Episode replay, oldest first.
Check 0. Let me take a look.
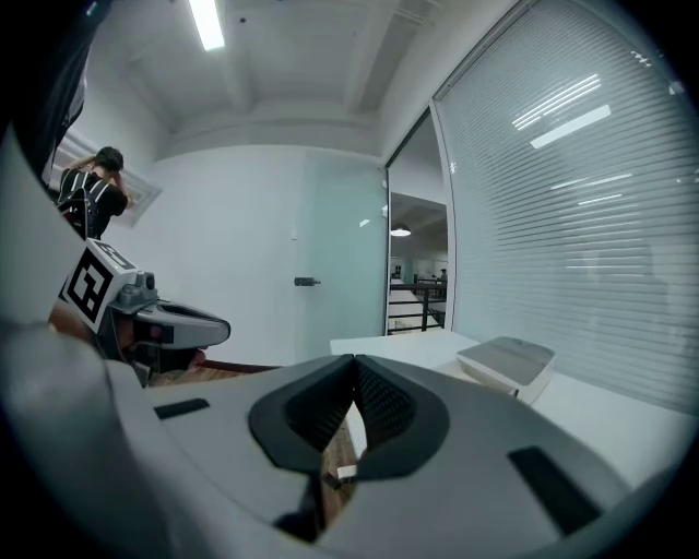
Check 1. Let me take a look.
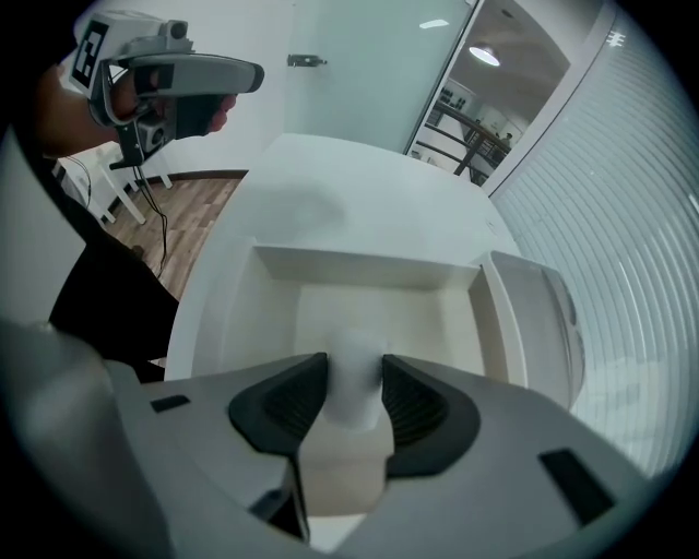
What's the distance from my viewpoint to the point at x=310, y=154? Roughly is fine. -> 1 foot
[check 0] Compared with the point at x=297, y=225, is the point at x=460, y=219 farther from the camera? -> no
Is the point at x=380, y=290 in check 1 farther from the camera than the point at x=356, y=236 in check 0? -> no
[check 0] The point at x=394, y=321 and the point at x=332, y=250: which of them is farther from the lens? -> the point at x=394, y=321
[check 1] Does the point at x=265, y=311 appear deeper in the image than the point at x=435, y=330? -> no
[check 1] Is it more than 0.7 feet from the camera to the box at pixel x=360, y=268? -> no
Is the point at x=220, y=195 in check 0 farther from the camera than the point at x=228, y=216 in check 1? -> yes
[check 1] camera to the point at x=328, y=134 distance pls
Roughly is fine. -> 3 feet
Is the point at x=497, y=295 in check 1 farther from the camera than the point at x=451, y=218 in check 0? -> no
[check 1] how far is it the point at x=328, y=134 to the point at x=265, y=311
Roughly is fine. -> 4 feet
